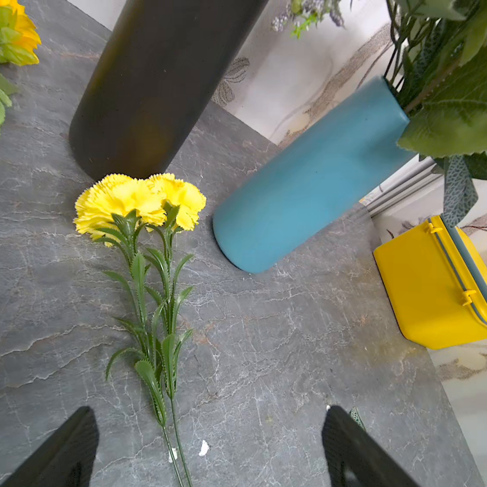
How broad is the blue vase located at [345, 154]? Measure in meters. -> Approximately 0.080 m
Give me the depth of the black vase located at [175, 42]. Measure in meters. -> Approximately 0.192 m
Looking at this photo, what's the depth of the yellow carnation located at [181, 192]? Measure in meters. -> Approximately 0.241 m
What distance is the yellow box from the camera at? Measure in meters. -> Approximately 0.521 m
